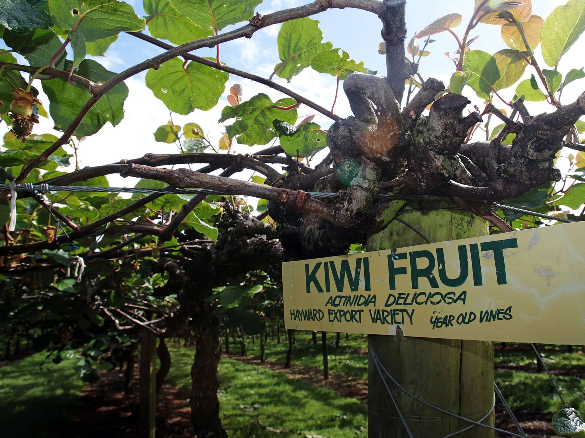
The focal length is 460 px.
Depth reading at the thin branch seen at 238,72 (m)? Roughly is fine.

about 0.83 m

Between the wire tie seen at 12,206 and the thin branch seen at 238,72, how far is it (m)? Roughly is fine.

about 0.41 m

Which of the thick woody branch seen at 237,188 and point 515,271 is at the greater distance from the camera?

the thick woody branch seen at 237,188

How far does the camera sit from the brown branch seen at 206,42 (m)? Roughly is fine.

about 0.67 m

how far the brown branch seen at 206,42 from the wooden post seen at 429,355
(in m) Roughly is fine.

about 0.57 m

Given the wire tie seen at 12,206 and point 571,246, return the one farther from the camera.

the wire tie seen at 12,206

Work out how far the yellow sign seen at 460,290 is from the camera's viewpoint. (in m) Roughly is fine.

about 0.63 m

